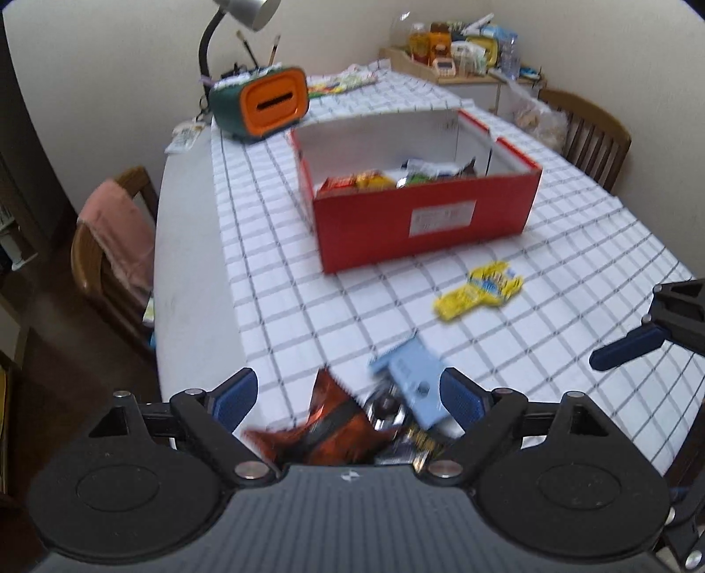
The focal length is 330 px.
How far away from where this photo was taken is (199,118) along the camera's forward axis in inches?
31.91

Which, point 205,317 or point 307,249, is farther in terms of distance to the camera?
point 307,249

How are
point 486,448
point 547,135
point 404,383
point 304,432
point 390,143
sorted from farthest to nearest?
point 547,135 > point 390,143 > point 404,383 > point 304,432 > point 486,448

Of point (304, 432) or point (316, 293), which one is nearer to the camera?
point (304, 432)

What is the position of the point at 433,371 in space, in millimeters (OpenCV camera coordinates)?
(73, 67, 272)

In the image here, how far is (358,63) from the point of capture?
0.991 m

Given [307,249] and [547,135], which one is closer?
[307,249]

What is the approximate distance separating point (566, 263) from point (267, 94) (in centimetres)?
64.2

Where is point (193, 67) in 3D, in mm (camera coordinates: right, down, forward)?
(-490, -711, 771)

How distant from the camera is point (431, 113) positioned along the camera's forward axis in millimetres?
458

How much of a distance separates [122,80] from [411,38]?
0.945 meters

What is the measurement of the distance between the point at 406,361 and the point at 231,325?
0.193 meters

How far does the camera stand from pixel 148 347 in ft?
1.881

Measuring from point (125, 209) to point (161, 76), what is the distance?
0.522 metres

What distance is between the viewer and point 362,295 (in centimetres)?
36.1

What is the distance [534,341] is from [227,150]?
67.0cm

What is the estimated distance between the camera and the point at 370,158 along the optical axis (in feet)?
1.629

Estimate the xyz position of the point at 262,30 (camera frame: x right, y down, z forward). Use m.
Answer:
(-0.283, -0.858, 0.796)

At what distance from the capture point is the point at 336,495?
0.051m

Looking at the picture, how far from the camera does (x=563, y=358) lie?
0.288 metres

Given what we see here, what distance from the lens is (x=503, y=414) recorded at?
0.079m

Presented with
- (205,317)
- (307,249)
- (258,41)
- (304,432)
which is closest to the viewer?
(304,432)

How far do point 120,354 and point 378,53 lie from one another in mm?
1637
